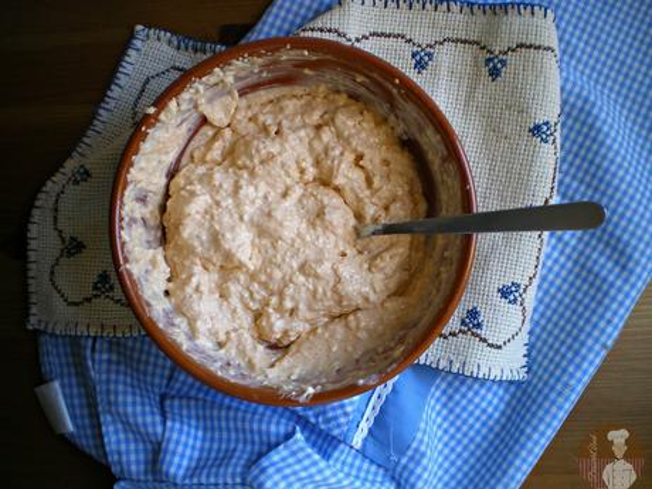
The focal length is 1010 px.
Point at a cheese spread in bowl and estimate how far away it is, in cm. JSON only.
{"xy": [289, 224], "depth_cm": 54.9}
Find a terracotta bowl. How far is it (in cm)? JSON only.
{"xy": [363, 88], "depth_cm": 56.2}
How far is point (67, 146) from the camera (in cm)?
62.0
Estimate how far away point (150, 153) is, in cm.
54.8
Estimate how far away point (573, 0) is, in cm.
60.3
